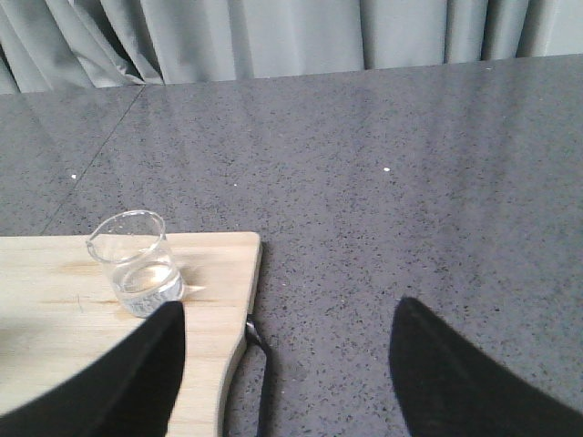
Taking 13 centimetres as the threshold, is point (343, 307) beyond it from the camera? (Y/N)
Y
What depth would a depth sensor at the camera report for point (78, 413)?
roughly 6.6 centimetres
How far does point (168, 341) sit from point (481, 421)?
roughly 6.1 centimetres
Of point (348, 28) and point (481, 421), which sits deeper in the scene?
point (348, 28)
